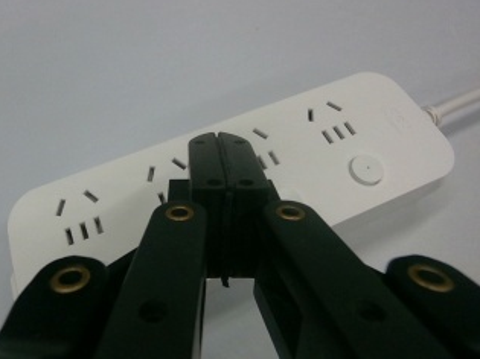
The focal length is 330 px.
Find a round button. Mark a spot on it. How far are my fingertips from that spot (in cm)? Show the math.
Where the fingertips would meet: pixel (223, 182), depth ≈ 11.2 cm
Round button: pixel (364, 169), depth ≈ 15.0 cm
Ahead = object depth - fingertip depth = 15.0 - 11.2 = 3.8 cm
Right of the fingertips ≈ 6.8 cm
Down from the fingertips ≈ -0.5 cm
Straight-line distance = √(ahead² + right² + down²) = √(3.8² + 6.8² + (-0.5)²) = 7.8 cm
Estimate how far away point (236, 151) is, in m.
0.100
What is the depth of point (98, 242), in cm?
13.9
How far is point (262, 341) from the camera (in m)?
0.149
